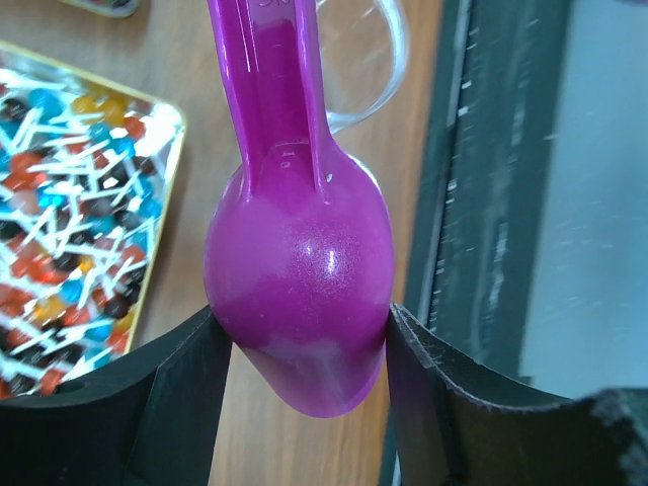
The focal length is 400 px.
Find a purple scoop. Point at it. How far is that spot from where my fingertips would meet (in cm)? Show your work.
Where the fingertips would meet: pixel (308, 311), depth ≈ 14.8 cm
Purple scoop: pixel (298, 267), depth ≈ 9.8 cm
Ahead = object depth − fingertip depth = 9.8 − 14.8 = -5.0 cm
Right of the fingertips ≈ 0.0 cm
Down from the fingertips ≈ -1.9 cm
Distance = √(ahead² + right² + down²) = √((-5.0)² + 0.0² + (-1.9)²) = 5.3 cm
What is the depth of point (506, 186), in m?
0.37
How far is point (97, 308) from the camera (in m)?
0.23
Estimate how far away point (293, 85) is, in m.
0.10
